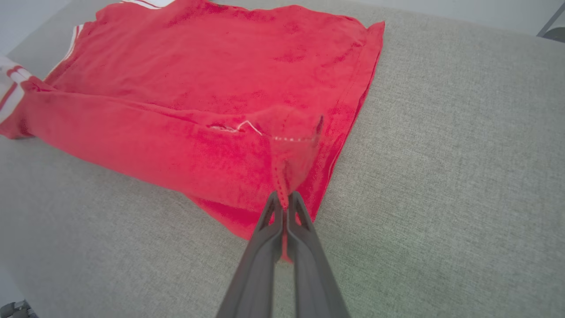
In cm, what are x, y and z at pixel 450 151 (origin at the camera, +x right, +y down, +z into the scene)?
(12.7, -1.8, 16.2)

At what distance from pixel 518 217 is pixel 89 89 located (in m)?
0.418

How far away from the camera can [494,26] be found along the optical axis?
0.756 feet

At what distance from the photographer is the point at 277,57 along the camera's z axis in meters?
0.222

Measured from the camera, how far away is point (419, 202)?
150mm

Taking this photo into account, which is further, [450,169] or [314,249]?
[450,169]

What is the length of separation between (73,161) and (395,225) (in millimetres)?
307

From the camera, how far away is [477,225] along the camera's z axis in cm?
14.0

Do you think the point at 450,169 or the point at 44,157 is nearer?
the point at 450,169

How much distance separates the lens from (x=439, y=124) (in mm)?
172

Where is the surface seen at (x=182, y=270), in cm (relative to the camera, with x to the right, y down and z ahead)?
(-7.5, 7.1, 16.1)

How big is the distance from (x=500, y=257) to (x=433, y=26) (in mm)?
243

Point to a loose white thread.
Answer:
(255, 129)

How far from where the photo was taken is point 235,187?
0.144m

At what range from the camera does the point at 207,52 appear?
240 mm

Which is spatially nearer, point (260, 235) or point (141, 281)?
point (260, 235)

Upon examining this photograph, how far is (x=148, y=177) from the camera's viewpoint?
0.520 feet
